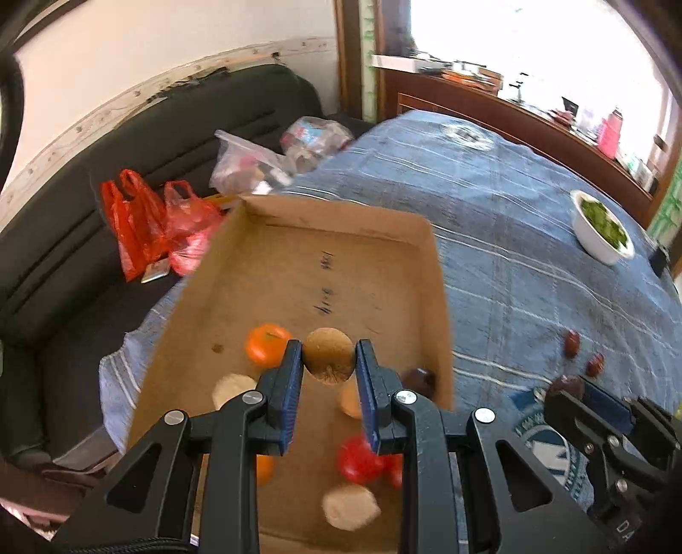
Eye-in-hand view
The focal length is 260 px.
Check the photo: how much farther is the spot at pixel (119,284) than the brown kiwi seen at (328,356) in cm?

About 60.9 cm

If I'm looking through this camera, how far away is the cardboard tray seen at (341,222) in cm?

About 27.3 cm

Give me the range from the camera to the spot at pixel (510,116). Measure in cm.

About 56.5 cm

hey which is further back, the dark plum seen at (420,380) or the red tomato seen at (360,458)

The dark plum

How far do you reckon the dark plum seen at (420,380) is from the spot at pixel (298,104) in cm?

About 118.7 cm

Camera distance of the spot at pixel (543,249) in cm?

About 25.9 cm

